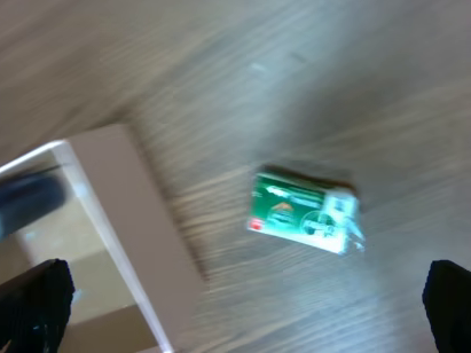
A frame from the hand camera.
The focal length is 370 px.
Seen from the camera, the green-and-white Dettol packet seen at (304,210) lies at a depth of 32 cm.
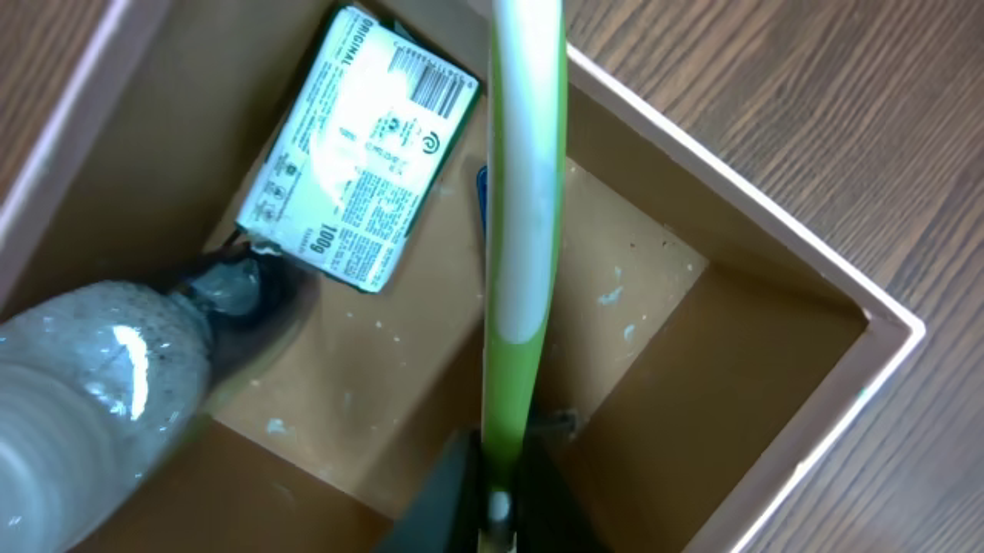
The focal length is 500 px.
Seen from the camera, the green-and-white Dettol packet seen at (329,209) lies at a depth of 18 cm.
